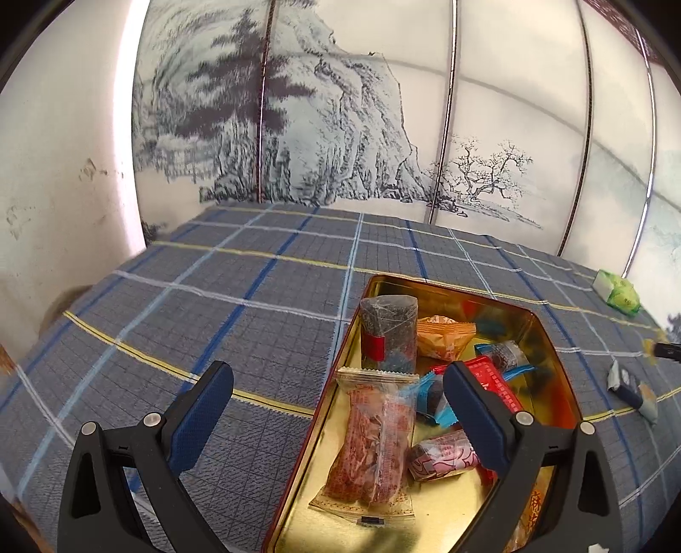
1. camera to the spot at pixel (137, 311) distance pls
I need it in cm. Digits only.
23
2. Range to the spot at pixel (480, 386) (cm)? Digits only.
8
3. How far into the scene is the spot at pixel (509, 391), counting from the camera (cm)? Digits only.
17
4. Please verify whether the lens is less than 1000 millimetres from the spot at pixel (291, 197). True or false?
true
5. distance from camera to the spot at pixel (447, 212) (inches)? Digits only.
27
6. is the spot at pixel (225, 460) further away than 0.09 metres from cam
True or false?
true
